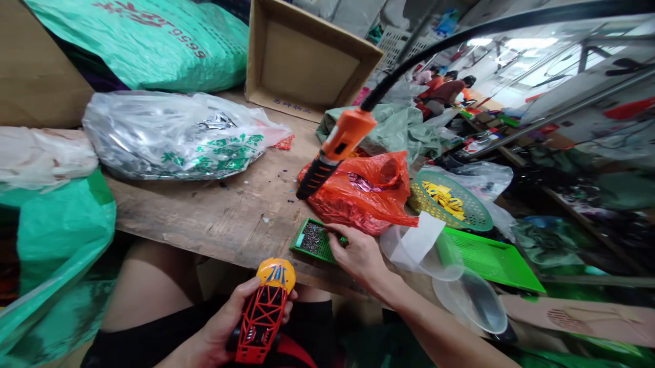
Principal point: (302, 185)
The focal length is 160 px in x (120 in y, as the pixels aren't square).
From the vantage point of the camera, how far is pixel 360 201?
339mm

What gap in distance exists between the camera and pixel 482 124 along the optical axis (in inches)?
81.48

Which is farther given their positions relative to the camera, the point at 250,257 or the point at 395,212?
the point at 395,212

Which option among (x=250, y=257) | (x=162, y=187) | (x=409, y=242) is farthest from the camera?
(x=409, y=242)

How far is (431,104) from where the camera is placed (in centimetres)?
256.3

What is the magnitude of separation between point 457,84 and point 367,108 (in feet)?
12.828

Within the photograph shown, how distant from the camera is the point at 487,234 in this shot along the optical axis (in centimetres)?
64.4

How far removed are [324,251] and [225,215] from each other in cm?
22.8

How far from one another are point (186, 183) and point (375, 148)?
0.526 metres

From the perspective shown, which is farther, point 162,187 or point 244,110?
point 244,110

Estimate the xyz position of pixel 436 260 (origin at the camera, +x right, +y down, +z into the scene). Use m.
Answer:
(0.369, 0.276, 0.447)

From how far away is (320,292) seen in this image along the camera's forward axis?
1.284ft

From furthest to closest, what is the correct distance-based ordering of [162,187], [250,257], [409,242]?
[409,242] > [162,187] > [250,257]

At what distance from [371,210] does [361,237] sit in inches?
3.11

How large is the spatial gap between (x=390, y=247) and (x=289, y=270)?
0.890ft

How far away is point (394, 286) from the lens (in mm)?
241

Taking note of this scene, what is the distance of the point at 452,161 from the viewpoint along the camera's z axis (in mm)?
870

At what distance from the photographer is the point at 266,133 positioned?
39.0 centimetres

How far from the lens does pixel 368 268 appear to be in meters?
0.251

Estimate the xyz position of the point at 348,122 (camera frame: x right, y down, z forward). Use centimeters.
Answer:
(4.1, -7.3, 14.3)

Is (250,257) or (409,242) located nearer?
(250,257)

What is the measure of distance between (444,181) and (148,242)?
0.882 m

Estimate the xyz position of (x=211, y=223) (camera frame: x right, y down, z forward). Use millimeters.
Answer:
(-177, 102, 317)
